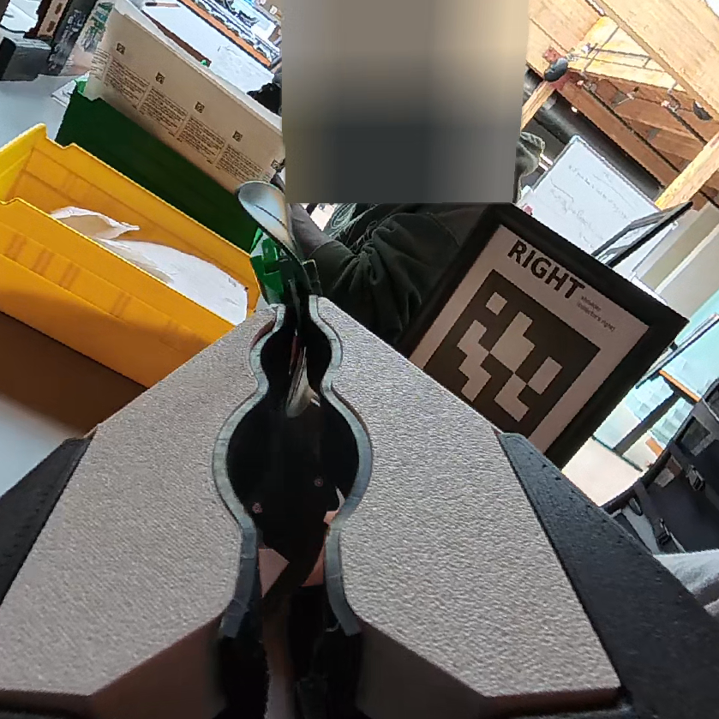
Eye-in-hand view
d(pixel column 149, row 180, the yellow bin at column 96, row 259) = 35.4 centimeters
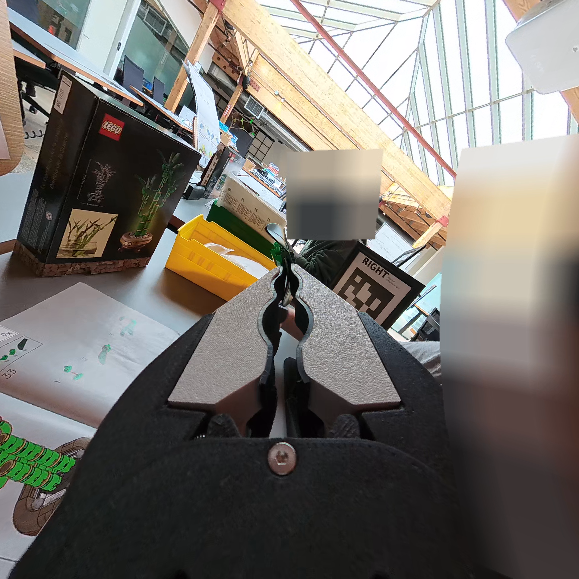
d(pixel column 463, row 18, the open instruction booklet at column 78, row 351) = 733.1 centimeters
